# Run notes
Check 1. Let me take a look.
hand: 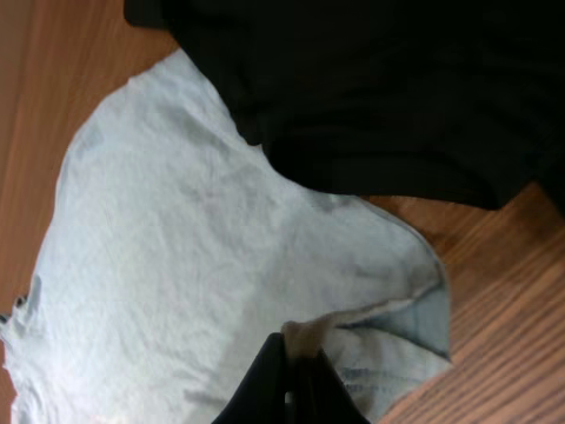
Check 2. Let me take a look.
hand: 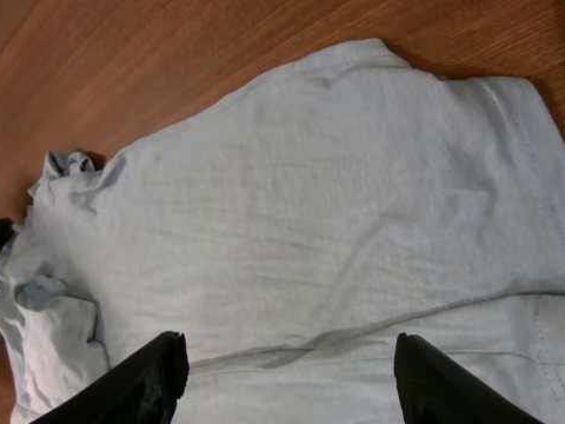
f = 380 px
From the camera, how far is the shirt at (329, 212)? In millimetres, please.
around 265 mm
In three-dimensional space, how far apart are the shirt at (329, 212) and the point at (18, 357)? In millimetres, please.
around 497 mm
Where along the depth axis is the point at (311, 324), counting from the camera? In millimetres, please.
around 279 mm
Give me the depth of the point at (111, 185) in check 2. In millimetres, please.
around 398 mm
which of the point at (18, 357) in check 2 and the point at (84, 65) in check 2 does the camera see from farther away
the point at (18, 357) in check 2
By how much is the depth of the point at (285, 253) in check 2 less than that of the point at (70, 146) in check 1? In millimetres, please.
99 mm
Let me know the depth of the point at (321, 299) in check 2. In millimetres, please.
around 273 mm
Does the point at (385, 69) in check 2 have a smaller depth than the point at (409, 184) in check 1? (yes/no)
no
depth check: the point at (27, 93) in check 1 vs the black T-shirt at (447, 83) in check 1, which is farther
the point at (27, 93) in check 1
